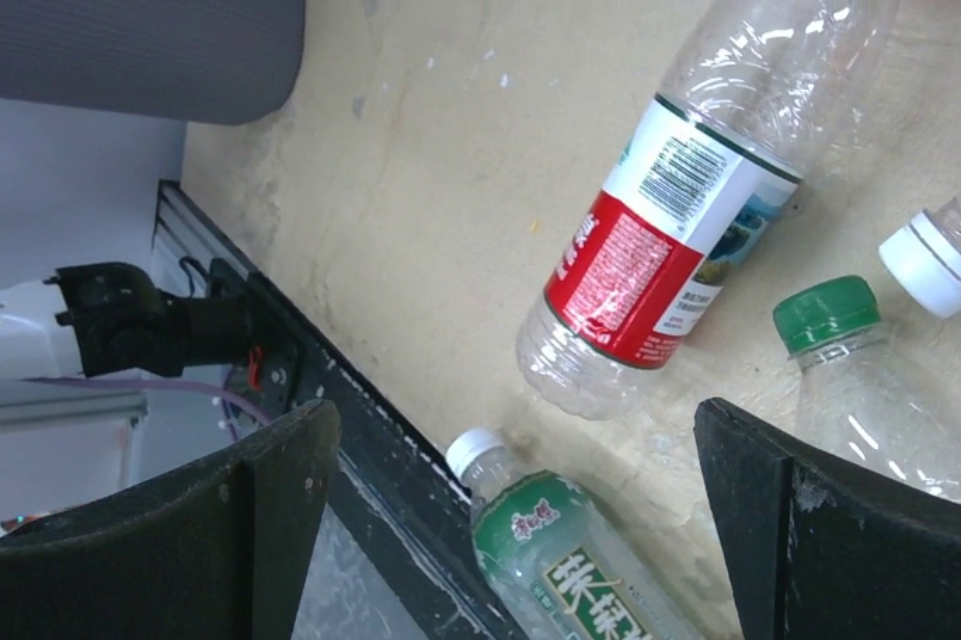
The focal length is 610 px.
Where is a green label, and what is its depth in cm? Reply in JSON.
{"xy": [546, 498], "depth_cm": 28.2}
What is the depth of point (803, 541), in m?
0.09
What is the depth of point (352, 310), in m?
0.47
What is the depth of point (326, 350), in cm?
49.7
